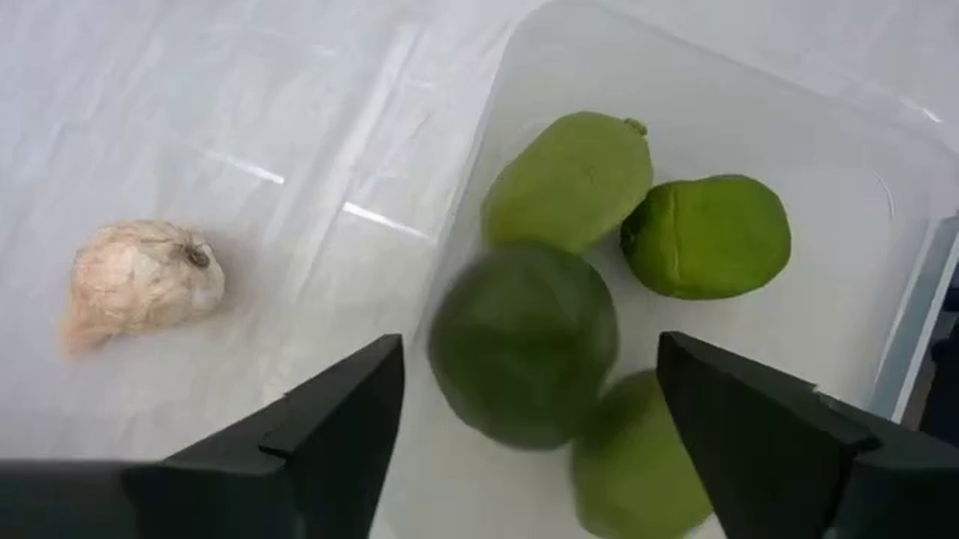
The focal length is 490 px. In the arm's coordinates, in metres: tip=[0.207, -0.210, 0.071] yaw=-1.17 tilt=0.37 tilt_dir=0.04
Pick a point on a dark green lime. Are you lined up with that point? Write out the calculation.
Dark green lime: pixel (523, 345)
Spot straight below the gripper: (520, 352)
Gap right in the picture ≈ 0.002 m
Gap up in the picture ≈ 0.002 m
Picture right, in the arm's axes = (cos(yaw), sin(yaw)) = (cos(-1.17), sin(-1.17)) = (0.390, -0.921)
Picture up, in the arm's axes = (-sin(yaw), cos(yaw)) = (0.921, 0.390)
Move = gap right × picture right + gap up × picture up = 0.002 × (0.390, -0.921) + 0.002 × (0.921, 0.390) = (0.003, -0.001) m
New position = tip + move = (0.207, -0.210) + (0.003, -0.001) = (0.210, -0.211) m
Length of the move = √(0.003² + (-0.001)²) = 0.003 m
Lined up (within 0.02 m)? 0.003 < 0.02, so yes
